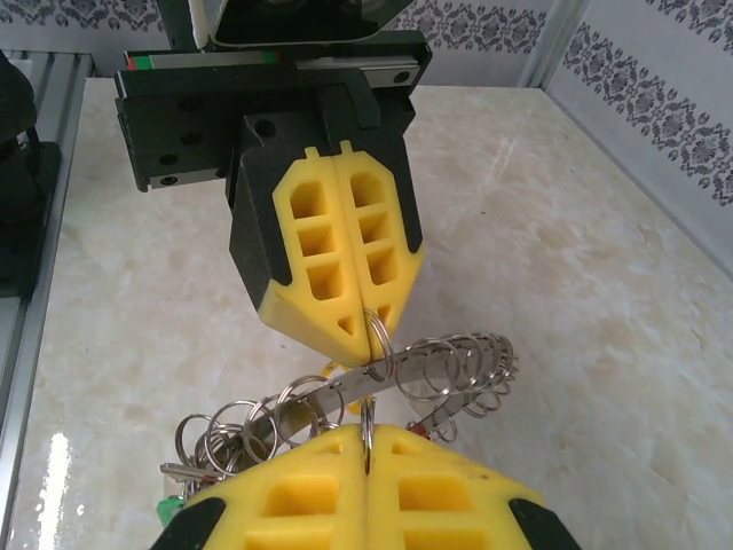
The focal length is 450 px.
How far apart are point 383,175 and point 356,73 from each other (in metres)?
0.034

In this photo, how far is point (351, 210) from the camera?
0.441 feet

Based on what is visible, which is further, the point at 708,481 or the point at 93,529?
the point at 708,481

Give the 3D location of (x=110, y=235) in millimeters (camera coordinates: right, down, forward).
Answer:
(-235, -41, 411)

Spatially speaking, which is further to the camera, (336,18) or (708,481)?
(708,481)

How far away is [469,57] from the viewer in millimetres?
776

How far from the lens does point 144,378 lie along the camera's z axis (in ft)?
1.082

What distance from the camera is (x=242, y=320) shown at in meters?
0.377

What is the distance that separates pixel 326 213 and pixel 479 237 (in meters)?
0.392

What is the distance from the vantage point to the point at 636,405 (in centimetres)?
39.0

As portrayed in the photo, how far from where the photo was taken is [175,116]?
0.409 ft

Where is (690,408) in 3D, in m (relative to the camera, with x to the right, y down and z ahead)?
(0.288, 0.115, 0.398)

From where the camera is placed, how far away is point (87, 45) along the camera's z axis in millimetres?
596

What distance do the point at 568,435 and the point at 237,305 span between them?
29.3cm

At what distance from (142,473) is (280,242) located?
24.6 centimetres

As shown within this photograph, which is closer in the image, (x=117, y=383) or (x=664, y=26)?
(x=117, y=383)

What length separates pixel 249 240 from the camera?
0.437 ft
